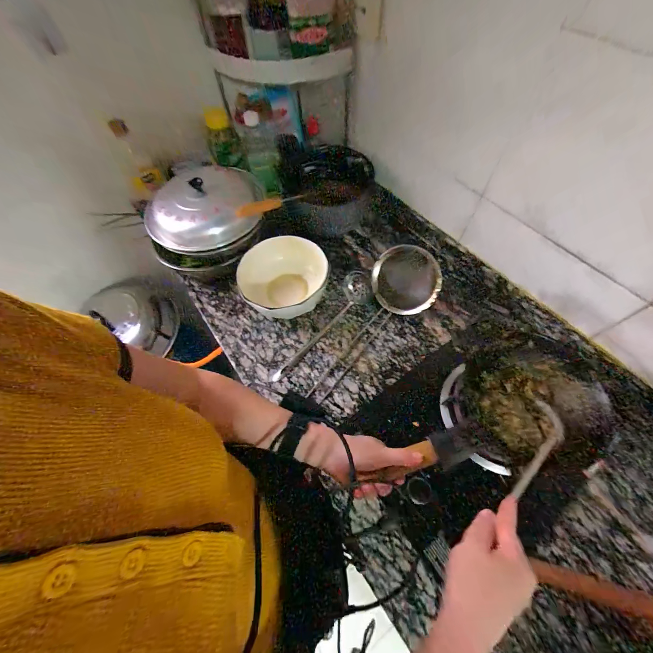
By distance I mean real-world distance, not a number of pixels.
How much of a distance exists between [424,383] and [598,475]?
1.047ft

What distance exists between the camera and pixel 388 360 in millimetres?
638

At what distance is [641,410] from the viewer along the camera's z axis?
0.539 m

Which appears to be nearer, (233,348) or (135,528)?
(135,528)

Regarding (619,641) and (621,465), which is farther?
(621,465)

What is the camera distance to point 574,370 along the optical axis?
1.831ft

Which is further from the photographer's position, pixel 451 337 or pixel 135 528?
pixel 451 337

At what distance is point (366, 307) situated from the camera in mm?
687

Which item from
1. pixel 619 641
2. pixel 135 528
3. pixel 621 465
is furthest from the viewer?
pixel 621 465

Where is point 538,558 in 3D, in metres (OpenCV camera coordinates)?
(0.341, 0.373, 0.472)

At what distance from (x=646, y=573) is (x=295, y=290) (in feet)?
2.578

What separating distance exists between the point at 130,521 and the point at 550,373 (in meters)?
0.672

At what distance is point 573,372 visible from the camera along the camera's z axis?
0.556m

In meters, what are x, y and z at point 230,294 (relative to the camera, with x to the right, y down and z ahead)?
(-0.242, -0.079, 0.739)

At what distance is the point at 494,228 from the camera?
2.226 ft

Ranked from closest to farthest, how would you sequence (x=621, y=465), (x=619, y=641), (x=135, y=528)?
(x=135, y=528), (x=619, y=641), (x=621, y=465)

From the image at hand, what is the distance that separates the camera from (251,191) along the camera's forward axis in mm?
630

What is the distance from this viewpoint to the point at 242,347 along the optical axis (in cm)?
65.6

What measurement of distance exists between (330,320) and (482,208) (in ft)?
1.384

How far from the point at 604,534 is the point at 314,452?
496 mm

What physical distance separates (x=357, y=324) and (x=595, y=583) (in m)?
0.562

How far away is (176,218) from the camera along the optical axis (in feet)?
2.027

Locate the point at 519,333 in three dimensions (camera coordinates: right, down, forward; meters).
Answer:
(0.404, 0.015, 0.614)
